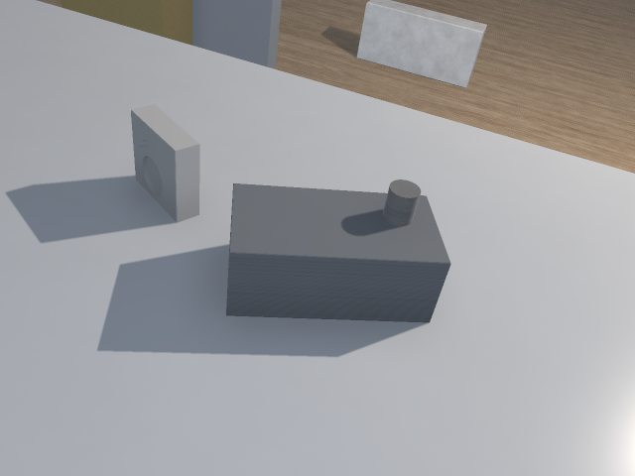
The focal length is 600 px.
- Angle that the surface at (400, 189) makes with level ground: 1 degree
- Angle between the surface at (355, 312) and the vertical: 0 degrees
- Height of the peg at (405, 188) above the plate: 0.025 metres
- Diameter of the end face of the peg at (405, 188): 0.022 metres
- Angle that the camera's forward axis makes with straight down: 51 degrees
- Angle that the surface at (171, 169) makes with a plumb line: 0 degrees
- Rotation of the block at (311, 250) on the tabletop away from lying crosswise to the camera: 4 degrees
